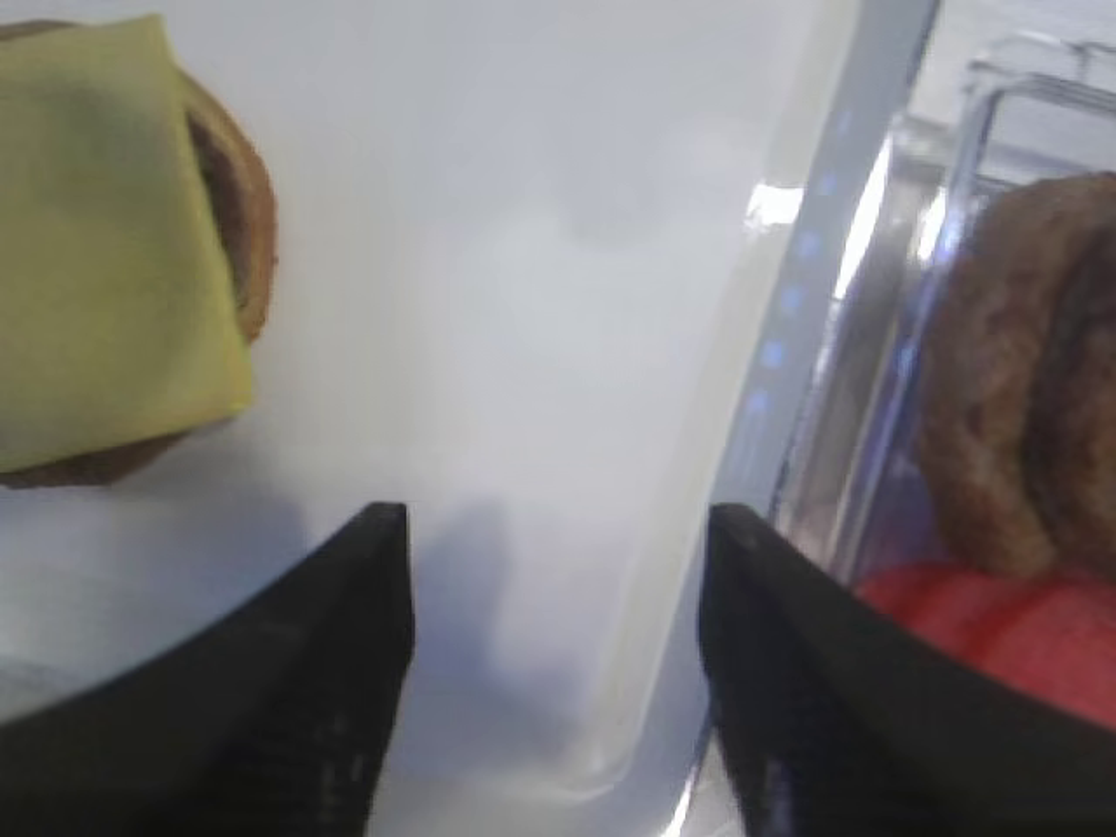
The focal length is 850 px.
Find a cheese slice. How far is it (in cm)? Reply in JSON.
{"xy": [122, 344], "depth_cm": 17.0}
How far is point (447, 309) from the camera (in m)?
0.21
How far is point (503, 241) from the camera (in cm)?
21.4
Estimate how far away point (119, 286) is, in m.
0.17
